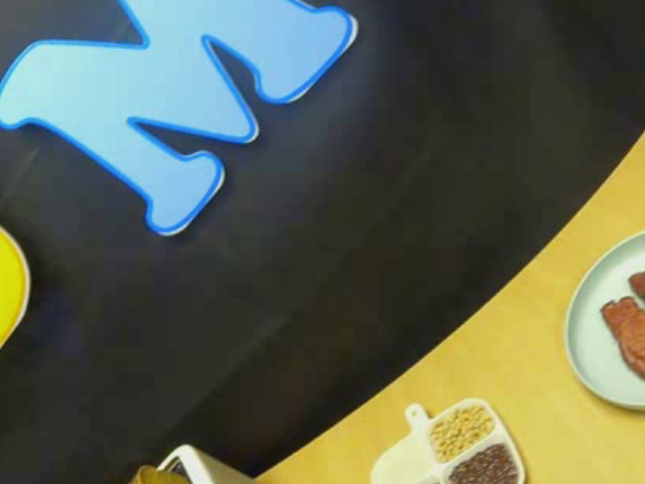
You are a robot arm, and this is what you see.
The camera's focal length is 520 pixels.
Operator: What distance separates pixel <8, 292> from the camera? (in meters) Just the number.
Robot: 0.530
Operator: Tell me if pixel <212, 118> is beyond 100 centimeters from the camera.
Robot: no
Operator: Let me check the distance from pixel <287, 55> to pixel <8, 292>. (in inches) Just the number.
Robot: 18.2
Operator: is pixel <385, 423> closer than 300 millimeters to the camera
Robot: no
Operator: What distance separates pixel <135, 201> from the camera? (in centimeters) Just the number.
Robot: 53.9
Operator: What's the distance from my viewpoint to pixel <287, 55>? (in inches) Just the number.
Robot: 20.7
